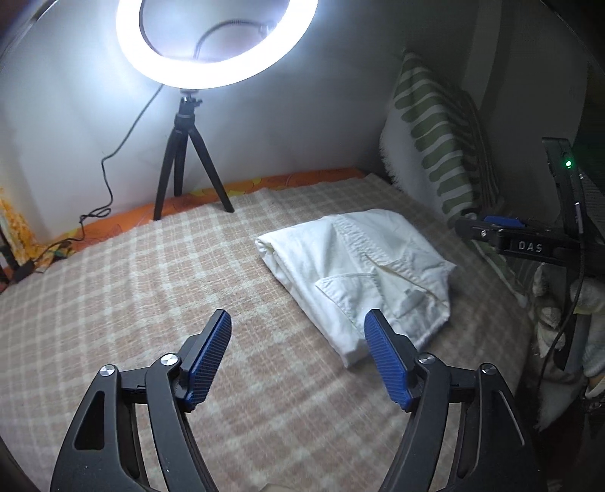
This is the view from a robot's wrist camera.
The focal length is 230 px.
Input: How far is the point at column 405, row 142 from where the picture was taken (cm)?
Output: About 47.6 centimeters
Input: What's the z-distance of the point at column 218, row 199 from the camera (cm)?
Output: About 38.5 centimeters
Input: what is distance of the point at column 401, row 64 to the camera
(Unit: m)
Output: About 0.399 meters
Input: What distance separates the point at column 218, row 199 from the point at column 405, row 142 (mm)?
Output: About 451 millimeters
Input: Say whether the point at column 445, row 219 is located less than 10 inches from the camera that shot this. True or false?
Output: False
